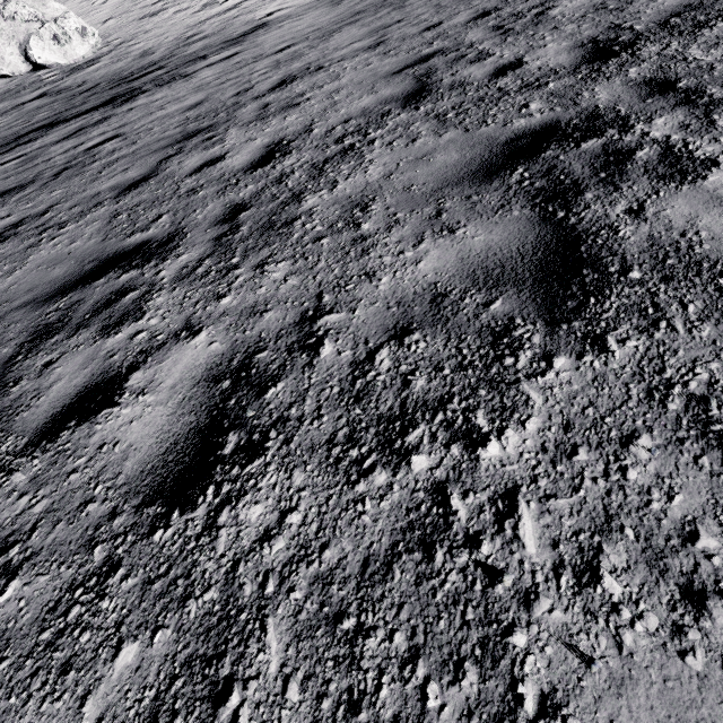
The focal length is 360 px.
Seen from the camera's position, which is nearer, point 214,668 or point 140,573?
point 214,668

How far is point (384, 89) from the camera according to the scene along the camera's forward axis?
531cm

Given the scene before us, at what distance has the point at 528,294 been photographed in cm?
200

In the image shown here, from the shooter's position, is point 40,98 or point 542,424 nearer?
point 542,424

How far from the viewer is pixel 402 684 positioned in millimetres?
1083

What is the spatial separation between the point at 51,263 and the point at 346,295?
3758mm

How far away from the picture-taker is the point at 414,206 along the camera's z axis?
2.93 m

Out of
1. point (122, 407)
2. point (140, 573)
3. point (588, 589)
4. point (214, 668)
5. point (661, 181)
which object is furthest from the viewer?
point (661, 181)

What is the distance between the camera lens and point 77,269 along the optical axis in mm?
3713

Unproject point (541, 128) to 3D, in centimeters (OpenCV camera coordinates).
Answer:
(164, -212, 328)

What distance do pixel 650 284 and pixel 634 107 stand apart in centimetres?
235

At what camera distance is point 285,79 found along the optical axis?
7.51 m

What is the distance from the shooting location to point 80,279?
3.53m

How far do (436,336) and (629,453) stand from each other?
979mm

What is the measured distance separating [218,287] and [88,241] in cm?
260

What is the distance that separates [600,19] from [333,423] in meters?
6.81

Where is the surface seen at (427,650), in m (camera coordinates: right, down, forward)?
(0.20, 0.89, 1.12)

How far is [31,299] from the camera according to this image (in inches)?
137

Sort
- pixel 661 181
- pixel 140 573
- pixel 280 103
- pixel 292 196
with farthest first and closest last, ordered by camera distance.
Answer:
pixel 280 103 → pixel 292 196 → pixel 661 181 → pixel 140 573

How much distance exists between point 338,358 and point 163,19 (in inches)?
1104

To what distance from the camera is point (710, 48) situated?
11.5ft

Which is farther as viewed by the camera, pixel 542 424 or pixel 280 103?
pixel 280 103

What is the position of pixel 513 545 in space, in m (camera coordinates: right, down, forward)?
(0.52, 0.63, 1.25)
